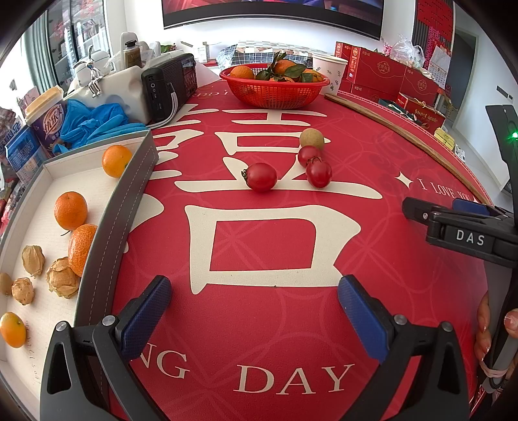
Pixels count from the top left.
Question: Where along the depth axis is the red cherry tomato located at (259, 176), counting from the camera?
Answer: 14.4 cm

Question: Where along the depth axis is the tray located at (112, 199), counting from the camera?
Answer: 10.9 cm

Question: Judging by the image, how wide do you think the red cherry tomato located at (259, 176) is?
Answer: 2.4 cm

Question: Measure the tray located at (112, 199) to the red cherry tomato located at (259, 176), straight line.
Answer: 10.7 cm

